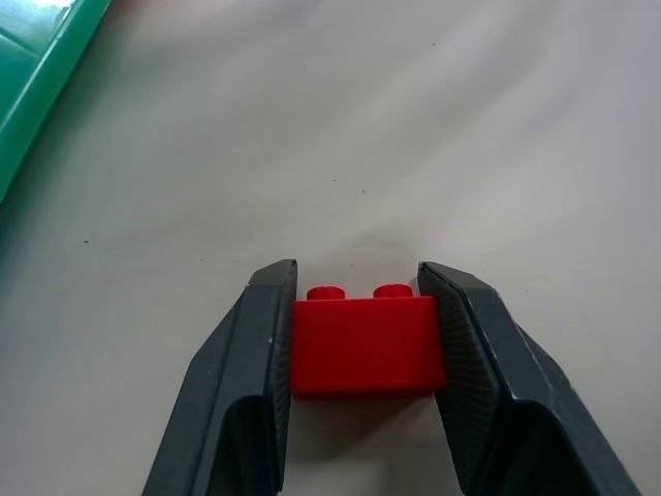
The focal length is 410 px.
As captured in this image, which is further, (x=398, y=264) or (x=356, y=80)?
(x=356, y=80)

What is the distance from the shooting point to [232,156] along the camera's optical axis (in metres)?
0.127

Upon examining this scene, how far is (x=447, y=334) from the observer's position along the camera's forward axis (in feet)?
0.278

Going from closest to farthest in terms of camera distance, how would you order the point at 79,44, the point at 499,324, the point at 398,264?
the point at 499,324
the point at 398,264
the point at 79,44

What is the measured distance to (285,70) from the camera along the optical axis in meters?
0.142

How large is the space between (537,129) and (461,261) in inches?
2.12

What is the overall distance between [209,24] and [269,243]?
0.107 metres

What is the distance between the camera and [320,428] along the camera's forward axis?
0.085m

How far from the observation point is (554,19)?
14.2 centimetres

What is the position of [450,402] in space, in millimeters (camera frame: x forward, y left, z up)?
(83, -25, -31)

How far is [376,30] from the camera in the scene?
14.9 centimetres

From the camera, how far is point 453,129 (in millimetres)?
124

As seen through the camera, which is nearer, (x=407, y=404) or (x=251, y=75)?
(x=407, y=404)

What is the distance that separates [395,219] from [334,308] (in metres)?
0.031

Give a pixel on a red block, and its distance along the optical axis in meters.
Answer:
(368,343), 0.088 meters

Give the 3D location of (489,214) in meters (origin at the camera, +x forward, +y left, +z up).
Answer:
(0.106, -0.042, 0.009)

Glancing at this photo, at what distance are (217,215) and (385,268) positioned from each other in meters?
0.051

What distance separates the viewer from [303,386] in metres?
0.086
